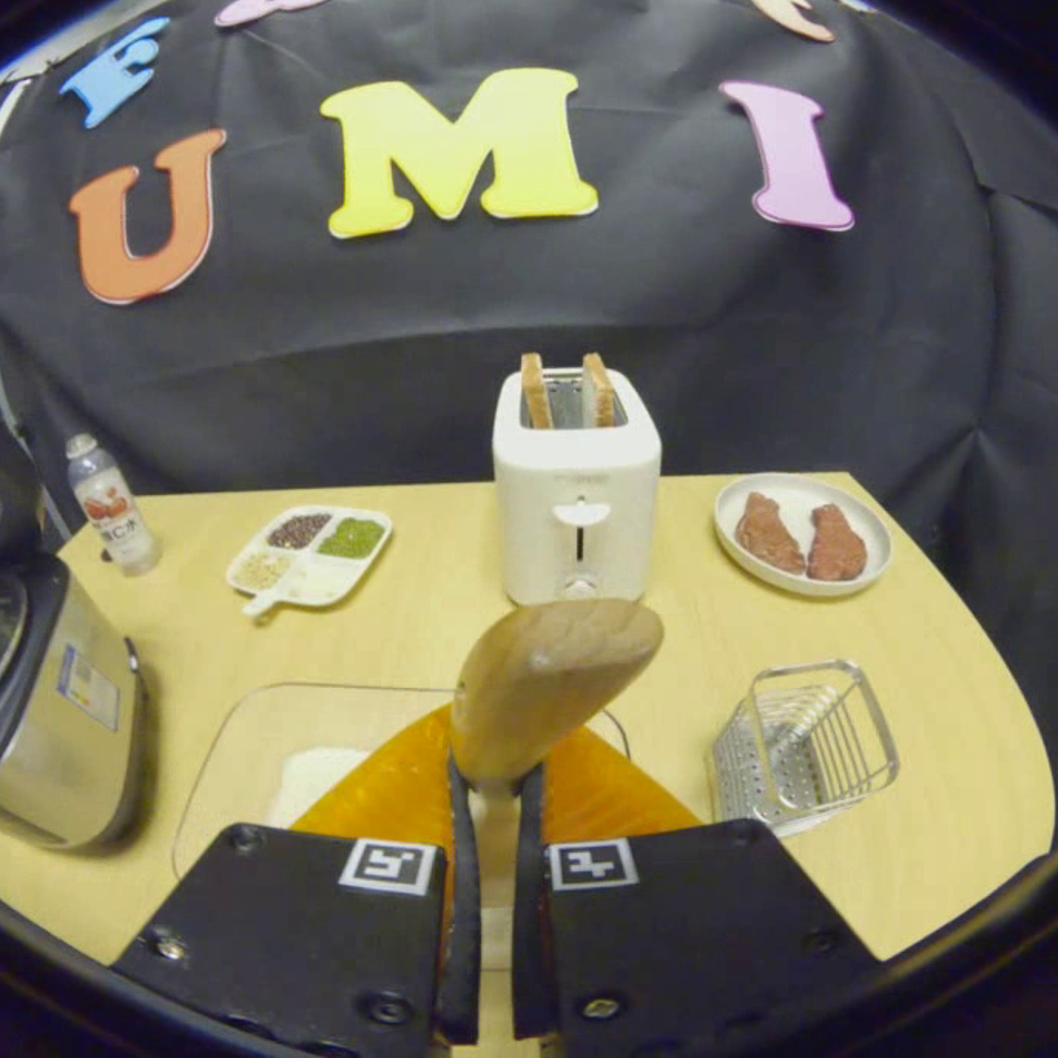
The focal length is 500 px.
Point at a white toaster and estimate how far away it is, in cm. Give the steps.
Pixel: (572, 469)
Edge pixels: (497, 488), (657, 480)
Size in pixels = √((657 - 497)² + (488 - 480)²) = 160 px
Real size ≈ 11.8 cm
Depth = focal length · real size / size in pixels = 500 · 11.8 / 160 = 36.9 cm
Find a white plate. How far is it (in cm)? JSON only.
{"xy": [791, 489], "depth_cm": 50.3}
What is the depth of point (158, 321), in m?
0.59
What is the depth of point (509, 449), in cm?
35.5
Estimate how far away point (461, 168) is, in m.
0.51
